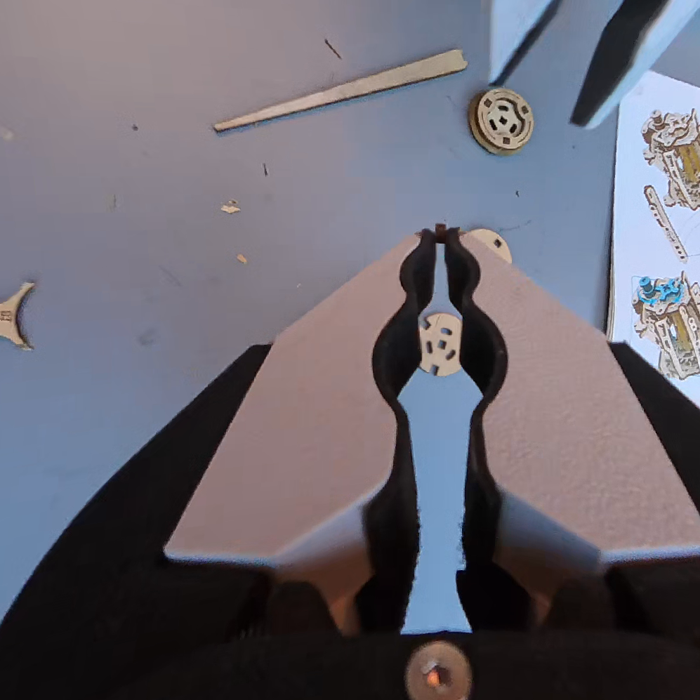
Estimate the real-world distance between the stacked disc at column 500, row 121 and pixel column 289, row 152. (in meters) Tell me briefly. Somewhere around 0.087 m.
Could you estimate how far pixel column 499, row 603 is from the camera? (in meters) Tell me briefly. It's 0.227 m away.
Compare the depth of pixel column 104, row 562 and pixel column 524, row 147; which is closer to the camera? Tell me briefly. Pixel column 104, row 562 is in front.
